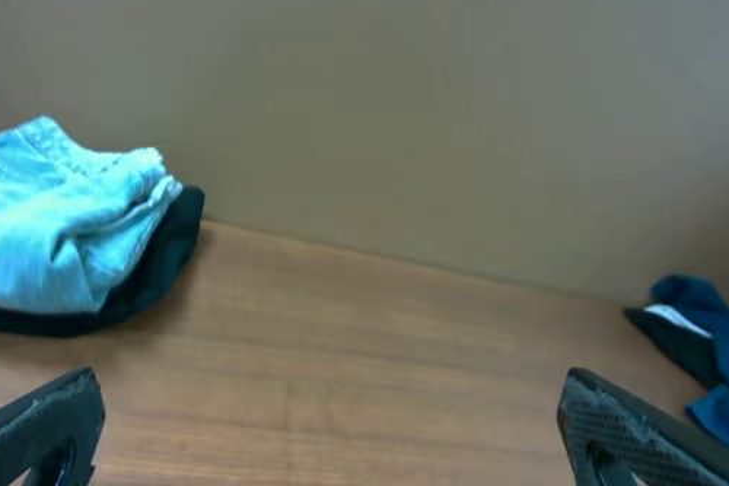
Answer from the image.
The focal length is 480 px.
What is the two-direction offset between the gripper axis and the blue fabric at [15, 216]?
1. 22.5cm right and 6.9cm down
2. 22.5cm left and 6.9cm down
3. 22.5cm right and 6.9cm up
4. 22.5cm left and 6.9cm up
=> 2
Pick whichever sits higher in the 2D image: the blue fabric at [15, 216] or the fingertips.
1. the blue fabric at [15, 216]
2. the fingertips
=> 1
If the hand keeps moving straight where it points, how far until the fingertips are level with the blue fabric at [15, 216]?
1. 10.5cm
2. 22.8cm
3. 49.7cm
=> 2
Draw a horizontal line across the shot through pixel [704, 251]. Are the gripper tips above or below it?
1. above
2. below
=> 2
